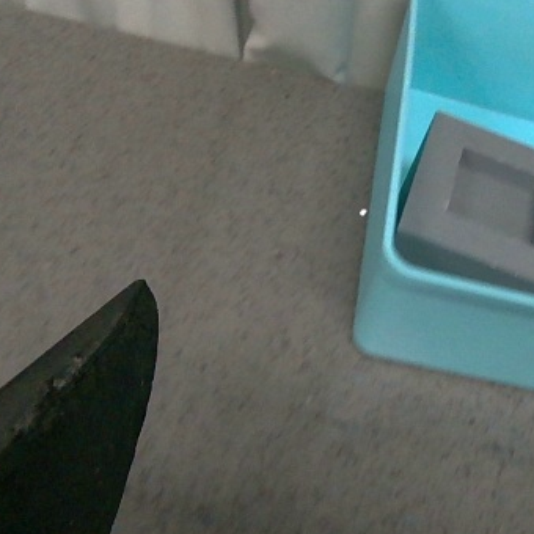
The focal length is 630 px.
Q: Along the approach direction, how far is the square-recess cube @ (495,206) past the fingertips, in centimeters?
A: 19.5 cm
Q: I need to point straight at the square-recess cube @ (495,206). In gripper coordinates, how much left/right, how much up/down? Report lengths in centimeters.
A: 6.4 cm right, 10.5 cm down
